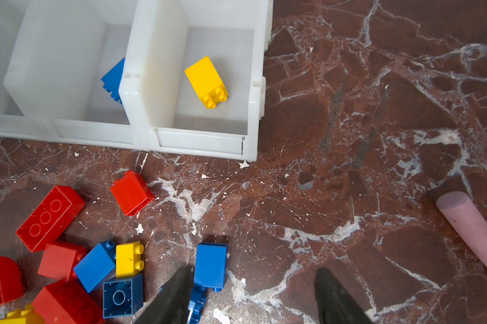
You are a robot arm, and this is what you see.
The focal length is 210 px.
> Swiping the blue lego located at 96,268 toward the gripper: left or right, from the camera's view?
Right.
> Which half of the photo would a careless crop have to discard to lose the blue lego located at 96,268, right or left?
Left.
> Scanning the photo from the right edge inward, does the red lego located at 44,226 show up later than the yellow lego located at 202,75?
Yes.
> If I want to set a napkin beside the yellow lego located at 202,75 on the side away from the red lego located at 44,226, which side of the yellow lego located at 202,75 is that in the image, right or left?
Right.
